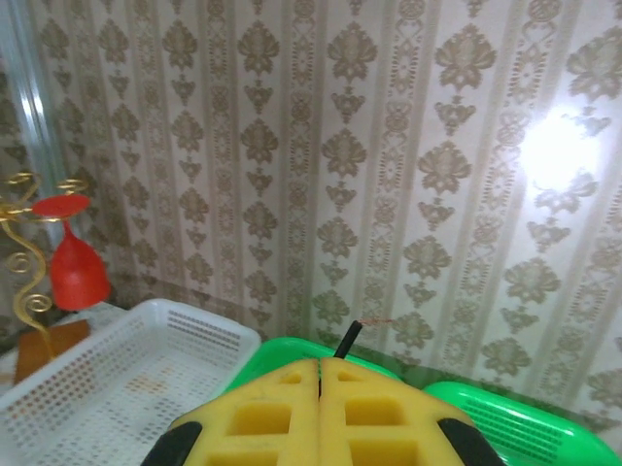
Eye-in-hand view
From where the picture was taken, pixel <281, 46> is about 21 in away.
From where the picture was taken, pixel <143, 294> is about 34 in away.
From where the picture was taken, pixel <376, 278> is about 24 in away.
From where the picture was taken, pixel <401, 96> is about 19 in away.
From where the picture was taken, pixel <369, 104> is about 20 in away.
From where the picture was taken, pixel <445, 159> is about 20 in away.
